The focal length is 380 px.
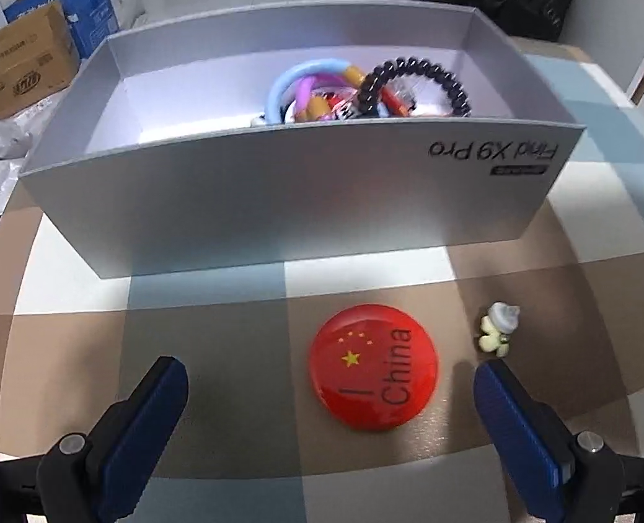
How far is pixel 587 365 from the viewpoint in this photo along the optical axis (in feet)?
0.377

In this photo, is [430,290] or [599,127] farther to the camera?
[599,127]

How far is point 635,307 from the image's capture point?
0.126 metres

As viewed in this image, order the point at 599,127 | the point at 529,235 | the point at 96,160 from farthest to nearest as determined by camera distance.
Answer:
the point at 599,127 → the point at 529,235 → the point at 96,160

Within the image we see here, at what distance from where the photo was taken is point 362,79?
0.152m

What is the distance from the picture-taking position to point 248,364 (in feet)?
0.398

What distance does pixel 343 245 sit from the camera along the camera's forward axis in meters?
0.136

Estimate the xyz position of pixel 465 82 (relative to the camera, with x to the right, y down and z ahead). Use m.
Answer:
(0.073, -0.091, 0.170)

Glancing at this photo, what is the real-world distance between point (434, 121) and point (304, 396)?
0.090m

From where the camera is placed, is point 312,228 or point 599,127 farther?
point 599,127

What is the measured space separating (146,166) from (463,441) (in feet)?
0.408

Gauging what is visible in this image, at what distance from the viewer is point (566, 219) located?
0.495ft

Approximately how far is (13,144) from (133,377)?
971 millimetres

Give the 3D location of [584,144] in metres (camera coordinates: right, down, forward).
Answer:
(0.155, -0.070, 0.180)

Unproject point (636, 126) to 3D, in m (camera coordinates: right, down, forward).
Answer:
(0.228, -0.099, 0.194)

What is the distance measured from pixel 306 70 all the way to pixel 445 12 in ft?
0.238

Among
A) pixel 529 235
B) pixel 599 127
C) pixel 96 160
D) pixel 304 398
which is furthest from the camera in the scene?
pixel 599 127

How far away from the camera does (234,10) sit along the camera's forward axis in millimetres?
139

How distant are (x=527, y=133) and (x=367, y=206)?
0.181ft

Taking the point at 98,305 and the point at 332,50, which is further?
the point at 332,50

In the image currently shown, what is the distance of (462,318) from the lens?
5.06 inches

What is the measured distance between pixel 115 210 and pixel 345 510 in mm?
115

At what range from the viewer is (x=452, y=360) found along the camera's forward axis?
12.0 centimetres
